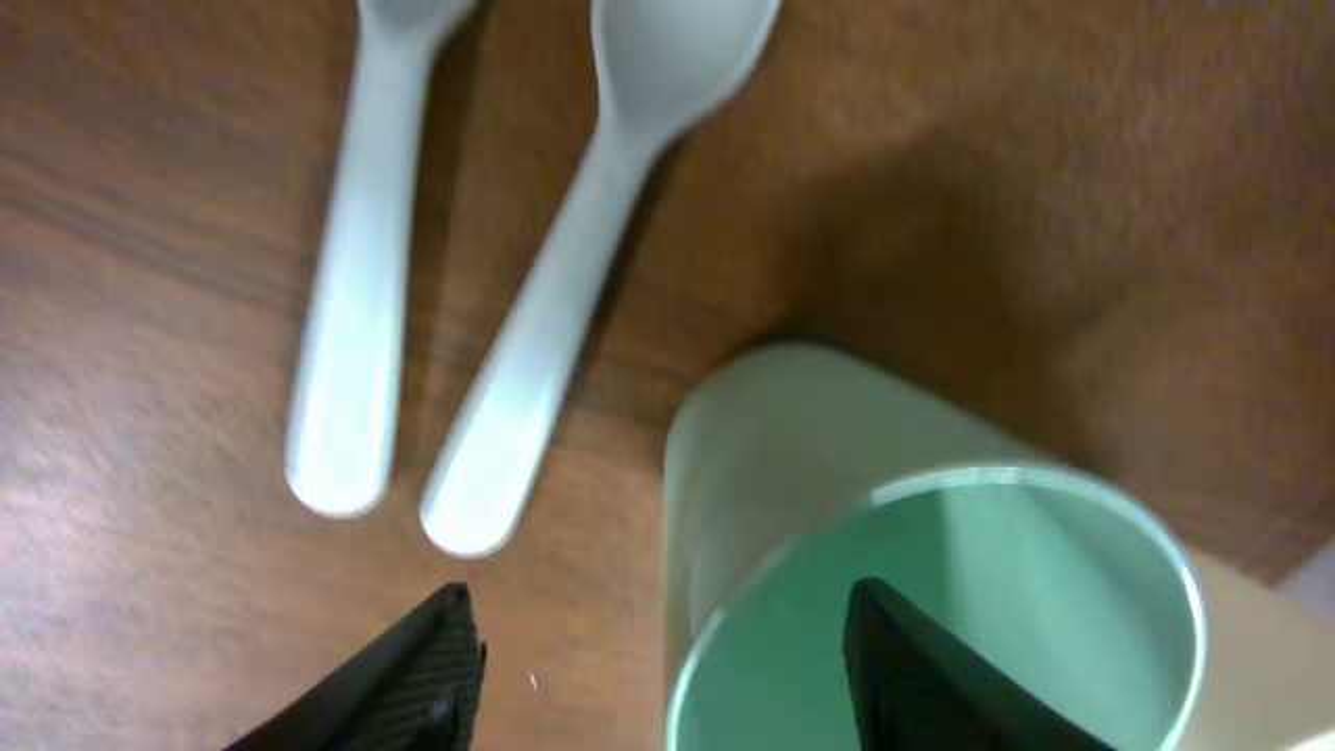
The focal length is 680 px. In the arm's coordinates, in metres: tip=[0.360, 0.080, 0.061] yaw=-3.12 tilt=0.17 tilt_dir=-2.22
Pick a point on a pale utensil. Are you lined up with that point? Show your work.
Pale utensil: pixel (678, 49)
Where the gripper would land: (665, 616)
Error right in the picture ≈ 0.009 m
Error up in the picture ≈ 0.081 m
Picture right, in the arm's axes = (cos(yaw), sin(yaw)) = (cos(-3.12), sin(-3.12)) = (-1.000, -0.022)
Picture up, in the arm's axes = (-sin(yaw), cos(yaw)) = (0.022, -1.000)
Move = error right × picture right + error up × picture up = 0.009 × (-1.000, -0.022) + 0.081 × (0.022, -1.000) = (-0.007, -0.081) m
Target = tip + move = (0.360, 0.080) + (-0.007, -0.081) = (0.353, -0.001) m
Distance to move = √((-0.007)² + (-0.081)²) = 0.081 m
Lined up (within 0.02 m)? 0.081 ≥ 0.02, so no
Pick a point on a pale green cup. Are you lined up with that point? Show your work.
Pale green cup: pixel (841, 480)
Where the gripper would land: (665, 616)
Error right in the picture ≈ 0.022 m
Error up in the picture ≈ 0.024 m
Picture right, in the arm's axes = (cos(yaw), sin(yaw)) = (cos(-3.12), sin(-3.12)) = (-1.000, -0.022)
Picture up, in the arm's axes = (-sin(yaw), cos(yaw)) = (0.022, -1.000)
Move = error right × picture right + error up × picture up = 0.022 × (-1.000, -0.022) + 0.024 × (0.022, -1.000) = (-0.021, -0.024) m
Target = tip + move = (0.360, 0.080) + (-0.021, -0.024) = (0.339, 0.056) m
Distance to move = √((-0.021)² + (-0.024)²) = 0.032 m
Lined up (within 0.02 m)? 0.032 ≥ 0.02, so no
